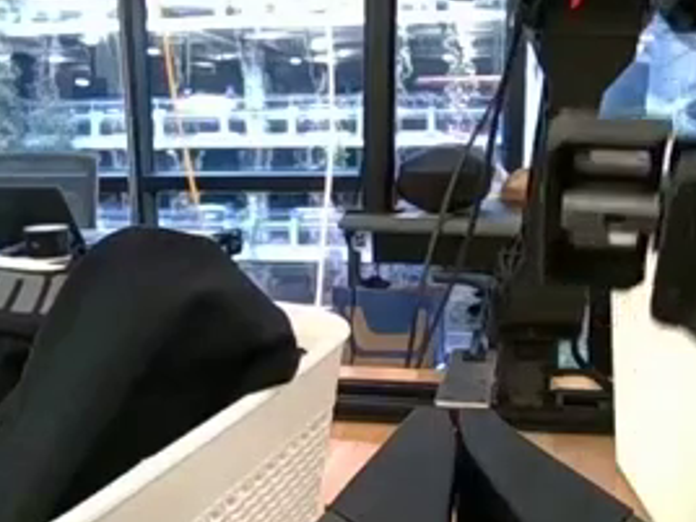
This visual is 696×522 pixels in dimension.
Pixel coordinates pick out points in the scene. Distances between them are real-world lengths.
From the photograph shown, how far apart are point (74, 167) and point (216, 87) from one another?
2.826 feet

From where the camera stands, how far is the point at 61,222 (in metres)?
2.515

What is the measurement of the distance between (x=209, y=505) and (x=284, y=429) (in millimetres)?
42

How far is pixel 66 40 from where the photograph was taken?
3357mm

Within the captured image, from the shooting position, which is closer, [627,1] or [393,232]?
[627,1]

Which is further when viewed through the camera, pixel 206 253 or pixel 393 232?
pixel 393 232

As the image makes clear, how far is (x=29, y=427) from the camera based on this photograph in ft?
0.567

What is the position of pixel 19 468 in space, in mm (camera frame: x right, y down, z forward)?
(-66, 42, 167)

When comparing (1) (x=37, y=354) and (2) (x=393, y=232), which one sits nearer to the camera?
(1) (x=37, y=354)

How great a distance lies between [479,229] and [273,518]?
35.96 inches

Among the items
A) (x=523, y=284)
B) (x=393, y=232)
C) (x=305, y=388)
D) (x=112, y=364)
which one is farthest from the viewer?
(x=393, y=232)

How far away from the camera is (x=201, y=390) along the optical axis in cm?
18.3

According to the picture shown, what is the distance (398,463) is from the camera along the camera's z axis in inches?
3.35

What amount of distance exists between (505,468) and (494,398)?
743mm

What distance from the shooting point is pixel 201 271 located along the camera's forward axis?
184mm

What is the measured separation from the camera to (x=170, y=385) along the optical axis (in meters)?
0.177

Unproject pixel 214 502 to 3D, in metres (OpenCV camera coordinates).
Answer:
(-0.031, 0.056, 0.193)

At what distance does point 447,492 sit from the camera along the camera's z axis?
0.079 meters

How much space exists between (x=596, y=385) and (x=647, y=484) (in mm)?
227

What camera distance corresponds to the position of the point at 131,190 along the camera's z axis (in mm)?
3440

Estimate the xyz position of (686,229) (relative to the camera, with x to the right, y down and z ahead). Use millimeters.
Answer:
(92, -8, 228)

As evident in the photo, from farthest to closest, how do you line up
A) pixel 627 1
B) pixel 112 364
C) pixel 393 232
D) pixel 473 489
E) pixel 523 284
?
1. pixel 393 232
2. pixel 523 284
3. pixel 627 1
4. pixel 112 364
5. pixel 473 489

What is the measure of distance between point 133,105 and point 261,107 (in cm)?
51.0
